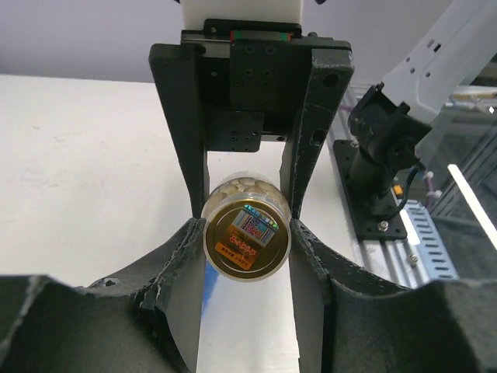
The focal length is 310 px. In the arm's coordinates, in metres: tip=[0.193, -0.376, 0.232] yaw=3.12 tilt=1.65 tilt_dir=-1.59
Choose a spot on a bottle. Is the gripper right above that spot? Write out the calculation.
Bottle: at (247, 238)
Where the gripper would land: (249, 226)
Gap right in the image ≈ -0.001 m
Gap up in the image ≈ -0.012 m
Image right, in the arm's axes = (cos(yaw), sin(yaw)) = (cos(3.12), sin(3.12)) = (-1.000, 0.022)
Image up, in the arm's axes = (-sin(yaw), cos(yaw)) = (-0.022, -1.000)
Move = gap right × image right + gap up × image up = -0.001 × (-1.000, 0.022) + (-0.012) × (-0.022, -1.000) = (0.001, 0.012) m
New position = tip + move = (0.193, -0.376) + (0.001, 0.012) = (0.194, -0.364) m
Distance to move = √(0.001² + 0.012²) = 0.012 m
Lined up (within 0.02 m)? 0.012 < 0.02, so yes
